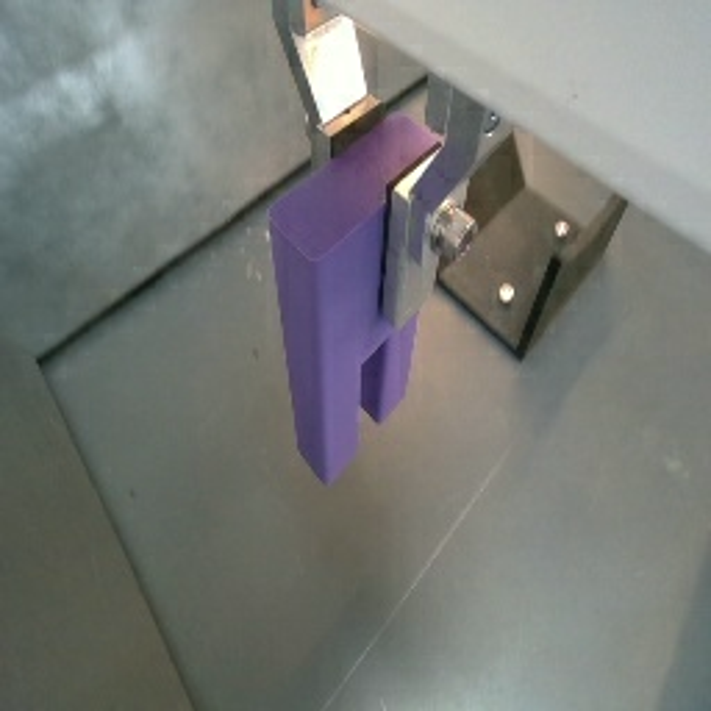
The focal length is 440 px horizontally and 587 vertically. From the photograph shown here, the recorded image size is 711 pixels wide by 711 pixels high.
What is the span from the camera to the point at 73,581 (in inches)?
8.28

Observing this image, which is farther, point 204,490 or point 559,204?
point 559,204

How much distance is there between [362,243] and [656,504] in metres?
0.241

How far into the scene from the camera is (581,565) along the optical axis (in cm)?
24.2

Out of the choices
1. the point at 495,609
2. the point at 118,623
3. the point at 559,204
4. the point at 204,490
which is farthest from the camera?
the point at 559,204

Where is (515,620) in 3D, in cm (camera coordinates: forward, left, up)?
(23.0, -9.0, -10.5)

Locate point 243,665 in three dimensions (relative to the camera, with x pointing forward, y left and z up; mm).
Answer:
(222, 54, -118)

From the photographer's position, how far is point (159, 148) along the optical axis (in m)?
0.331

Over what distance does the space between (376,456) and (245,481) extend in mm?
81

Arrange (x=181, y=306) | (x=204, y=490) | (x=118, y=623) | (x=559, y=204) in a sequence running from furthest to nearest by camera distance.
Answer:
(x=559, y=204) > (x=181, y=306) > (x=204, y=490) > (x=118, y=623)

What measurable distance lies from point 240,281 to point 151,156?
9.7cm

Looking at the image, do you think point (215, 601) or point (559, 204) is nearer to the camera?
point (215, 601)

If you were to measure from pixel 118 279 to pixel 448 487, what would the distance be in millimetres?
259

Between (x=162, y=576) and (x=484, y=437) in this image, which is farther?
(x=484, y=437)

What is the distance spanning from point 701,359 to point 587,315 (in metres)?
0.077

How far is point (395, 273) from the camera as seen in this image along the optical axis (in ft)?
0.445

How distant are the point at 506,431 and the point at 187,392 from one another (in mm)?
212

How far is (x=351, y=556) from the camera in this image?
24.5 cm

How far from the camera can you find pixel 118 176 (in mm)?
318

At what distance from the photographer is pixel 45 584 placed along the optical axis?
0.201 meters

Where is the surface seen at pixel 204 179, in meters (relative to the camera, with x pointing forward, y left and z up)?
(0.347, 0.115, 0.108)

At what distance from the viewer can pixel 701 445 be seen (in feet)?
0.900

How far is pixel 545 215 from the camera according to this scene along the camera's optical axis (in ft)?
1.178
